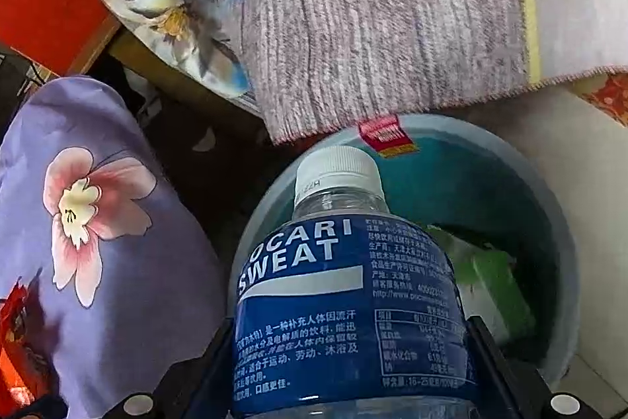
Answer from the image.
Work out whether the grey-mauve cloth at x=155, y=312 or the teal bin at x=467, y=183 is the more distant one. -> The teal bin
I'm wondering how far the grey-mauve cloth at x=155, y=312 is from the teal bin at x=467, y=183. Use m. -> Around 0.230m
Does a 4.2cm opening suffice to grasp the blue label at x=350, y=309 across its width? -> No
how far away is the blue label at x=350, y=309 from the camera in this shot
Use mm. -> Around 84mm
